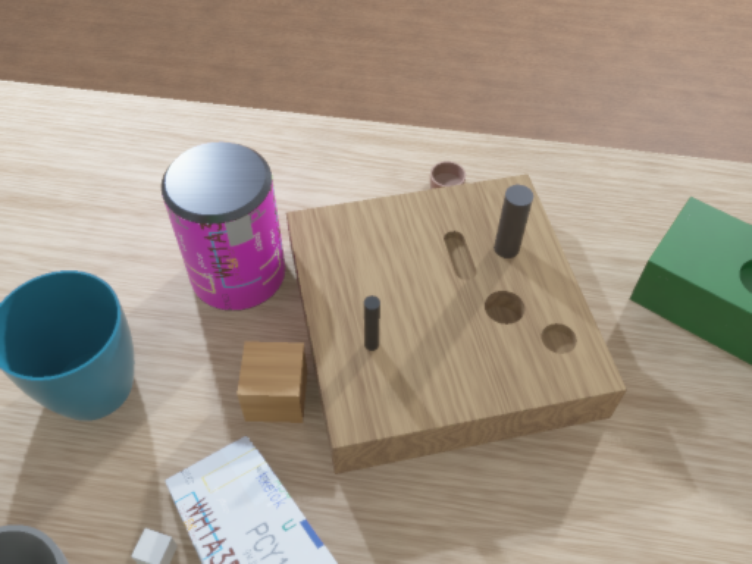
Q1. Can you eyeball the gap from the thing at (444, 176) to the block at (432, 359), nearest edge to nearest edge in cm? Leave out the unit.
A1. 2.2

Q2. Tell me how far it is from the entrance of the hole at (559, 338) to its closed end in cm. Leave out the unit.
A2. 0.9

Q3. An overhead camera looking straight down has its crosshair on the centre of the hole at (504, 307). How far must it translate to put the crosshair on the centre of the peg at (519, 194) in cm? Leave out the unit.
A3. 5.3

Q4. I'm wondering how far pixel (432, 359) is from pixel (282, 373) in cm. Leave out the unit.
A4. 9.9

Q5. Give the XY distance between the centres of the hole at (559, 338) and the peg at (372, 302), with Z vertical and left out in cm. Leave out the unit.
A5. 12.7

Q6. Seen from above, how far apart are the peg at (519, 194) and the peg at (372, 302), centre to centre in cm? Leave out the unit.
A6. 12.9

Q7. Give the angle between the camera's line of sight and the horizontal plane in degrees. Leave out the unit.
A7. 54

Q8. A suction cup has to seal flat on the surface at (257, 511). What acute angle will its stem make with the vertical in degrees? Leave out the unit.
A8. 33

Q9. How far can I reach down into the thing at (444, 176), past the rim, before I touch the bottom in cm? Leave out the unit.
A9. 1.2

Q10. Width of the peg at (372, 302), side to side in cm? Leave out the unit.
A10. 1.0

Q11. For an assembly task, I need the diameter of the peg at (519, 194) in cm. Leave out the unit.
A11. 1.9

